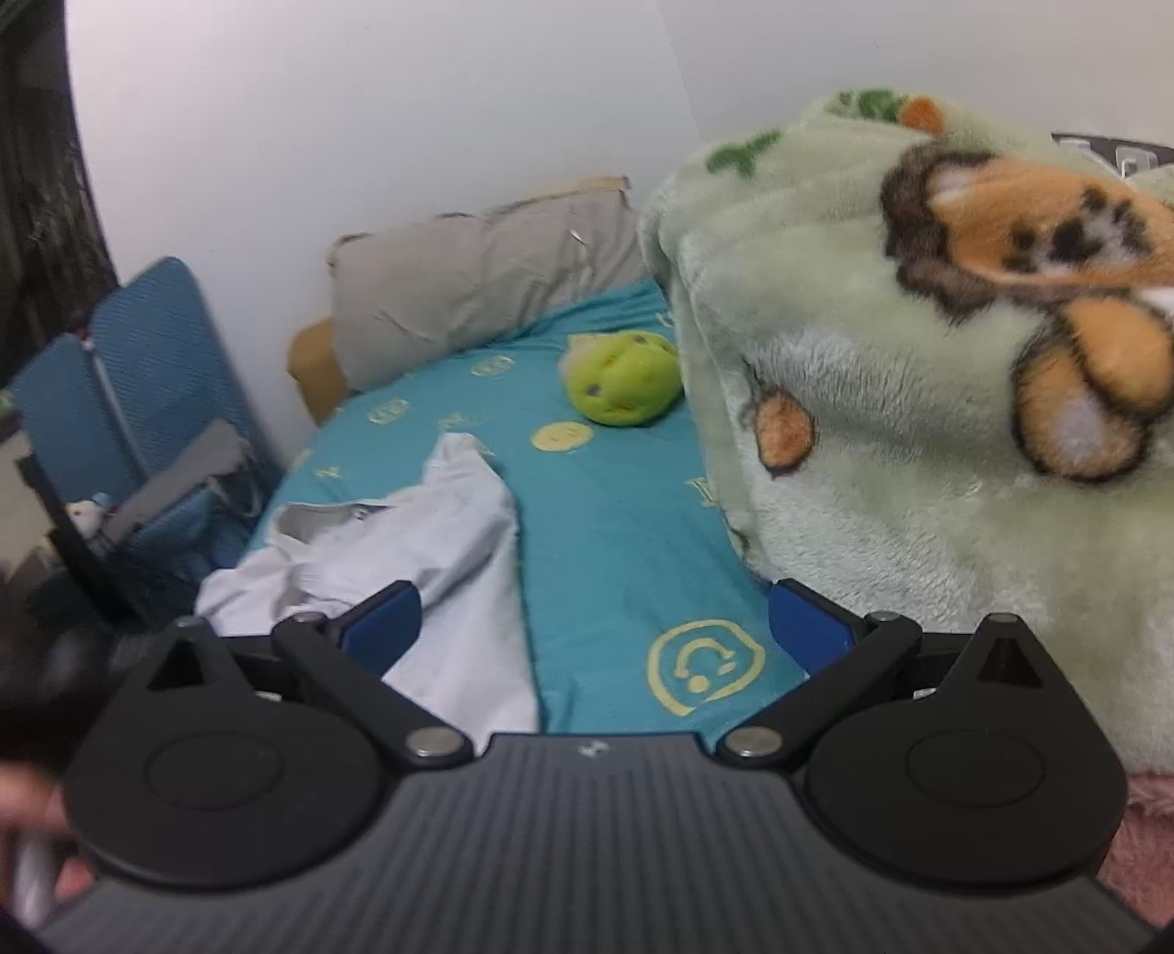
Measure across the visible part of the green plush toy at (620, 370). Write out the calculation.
Real size ≈ 11.2 cm
Opposite edges: (617, 332), (625, 426)
Apparent size = √((625 - 617)² + (426 - 332)²) = 94 px
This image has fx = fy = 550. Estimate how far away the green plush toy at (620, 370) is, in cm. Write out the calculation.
Depth = focal length × real size / apparent size = 550 × 11.2 / 94 = 65.5 cm
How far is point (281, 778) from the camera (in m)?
0.044
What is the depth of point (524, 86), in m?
1.067
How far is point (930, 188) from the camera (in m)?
0.172
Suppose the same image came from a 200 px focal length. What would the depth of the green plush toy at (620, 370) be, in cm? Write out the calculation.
Depth = focal length × real size / apparent size = 200 × 11.2 / 94 = 23.8 cm
